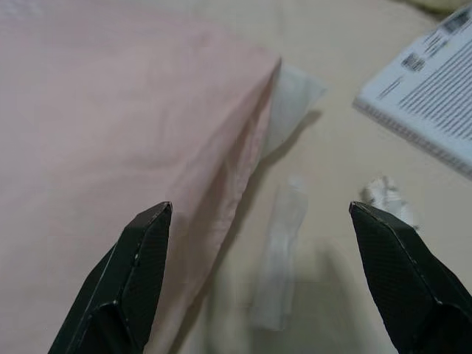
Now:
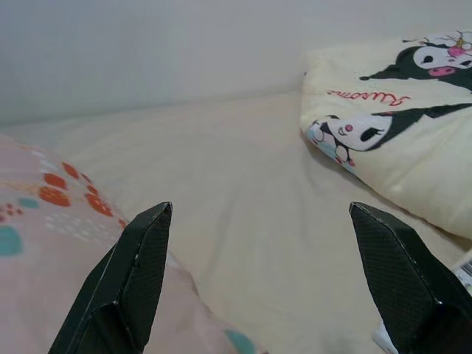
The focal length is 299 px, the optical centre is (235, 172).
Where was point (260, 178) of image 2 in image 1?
out of view
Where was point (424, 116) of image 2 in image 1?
out of view
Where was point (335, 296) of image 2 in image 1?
[296, 66]
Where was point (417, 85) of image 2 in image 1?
out of view
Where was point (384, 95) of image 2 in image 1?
out of view
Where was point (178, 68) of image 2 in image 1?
out of view
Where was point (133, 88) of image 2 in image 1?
out of view
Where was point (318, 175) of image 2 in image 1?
out of view
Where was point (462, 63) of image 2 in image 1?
out of view
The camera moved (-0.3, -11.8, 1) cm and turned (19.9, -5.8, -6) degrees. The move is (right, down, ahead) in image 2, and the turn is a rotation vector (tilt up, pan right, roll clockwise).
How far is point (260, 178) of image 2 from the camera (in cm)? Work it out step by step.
In image 1: out of view, so can't triangulate
Estimated depth ≈ 49.9 cm
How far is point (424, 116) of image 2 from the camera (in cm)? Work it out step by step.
In image 1: out of view, so can't triangulate
Estimated depth ≈ 37.2 cm
